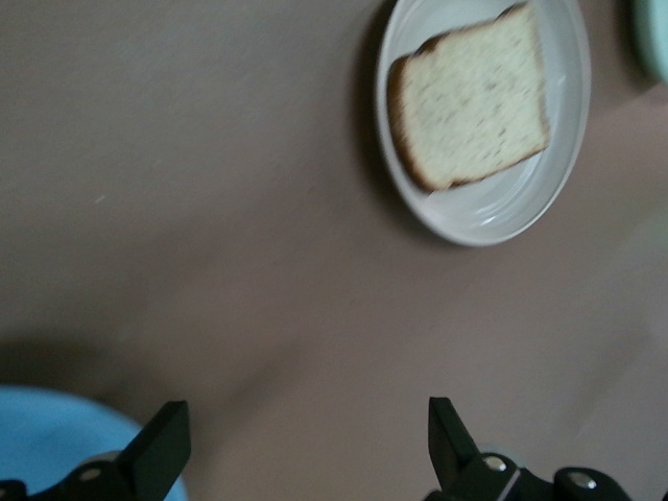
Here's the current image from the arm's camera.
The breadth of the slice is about 0.104 metres.
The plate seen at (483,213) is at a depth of 0.309 metres.
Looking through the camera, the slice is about 0.274 metres away.
